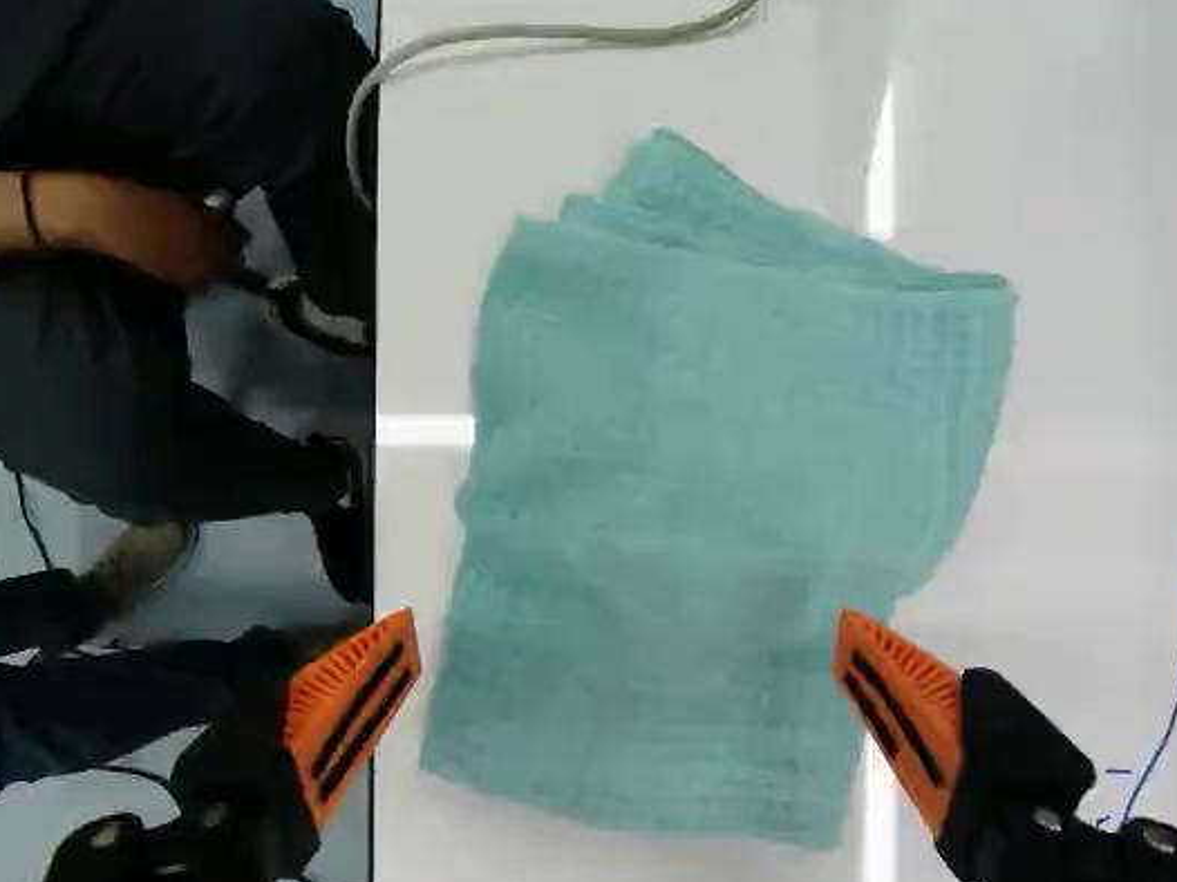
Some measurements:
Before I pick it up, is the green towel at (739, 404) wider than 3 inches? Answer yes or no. yes
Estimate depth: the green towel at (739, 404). 0.191 meters, roughly.
